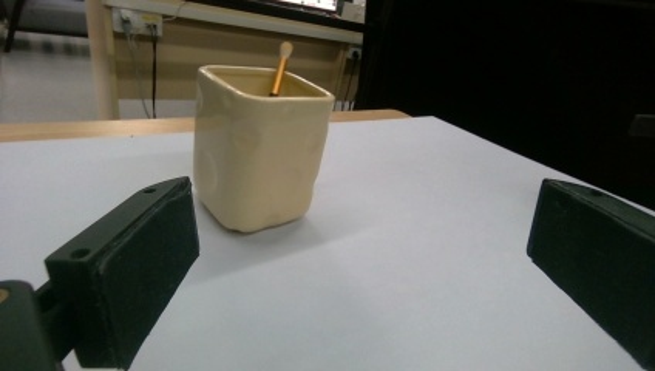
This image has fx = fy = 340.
the cup at pixel (260, 146) further than 12 inches from cam
(yes/no)
no
How distant is the cup at pixel (260, 146) from the spot at pixel (144, 139)?
8.6 inches
Tell me the distance between the spot at pixel (181, 74) and the spot at pixel (524, 252).
61.4 inches
